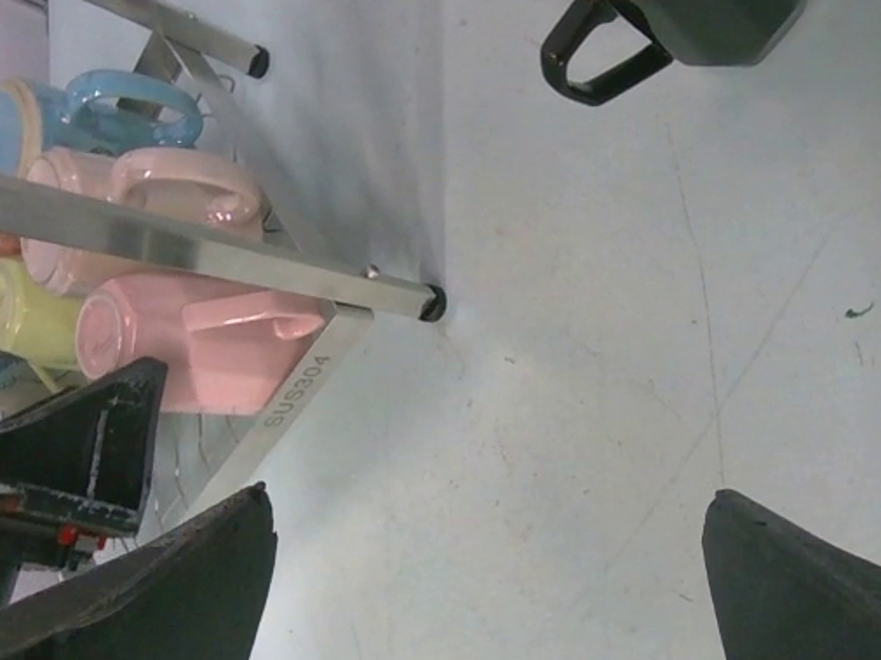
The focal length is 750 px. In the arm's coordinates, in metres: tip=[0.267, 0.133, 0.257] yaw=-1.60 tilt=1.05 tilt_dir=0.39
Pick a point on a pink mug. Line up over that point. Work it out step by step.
Pink mug: pixel (225, 330)
Going straight down, the gripper lands at: (799, 463)
Offset right in the picture ≈ -0.268 m
Offset up in the picture ≈ 0.070 m
Picture right, in the arm's axes = (cos(yaw), sin(yaw)) = (cos(-1.60), sin(-1.60)) = (-0.029, -1.000)
Picture up, in the arm's axes = (-sin(yaw), cos(yaw)) = (1.000, -0.029)
Move = offset right × picture right + offset up × picture up = -0.268 × (-0.029, -1.000) + 0.070 × (1.000, -0.029) = (0.078, 0.266) m
Target = tip + move = (0.267, 0.133) + (0.078, 0.266) = (0.345, 0.399) m
Distance to move = √(0.078² + 0.266²) = 0.277 m
Lined up before the move (within 0.02 m)? 0.277 ≥ 0.02, so no
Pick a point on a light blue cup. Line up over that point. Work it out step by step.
Light blue cup: pixel (35, 117)
Going straight down, the gripper lands at: (799, 463)
Offset right in the picture ≈ -0.390 m
Offset up in the picture ≈ 0.203 m
Picture right, in the arm's axes = (cos(yaw), sin(yaw)) = (cos(-1.60), sin(-1.60)) = (-0.029, -1.000)
Picture up, in the arm's axes = (-sin(yaw), cos(yaw)) = (1.000, -0.029)
Move = offset right × picture right + offset up × picture up = -0.390 × (-0.029, -1.000) + 0.203 × (1.000, -0.029) = (0.214, 0.384) m
Target = tip + move = (0.267, 0.133) + (0.214, 0.384) = (0.481, 0.517) m
Distance to move = √(0.214² + 0.384²) = 0.440 m
Lined up before the move (within 0.02 m)? 0.440 ≥ 0.02, so no
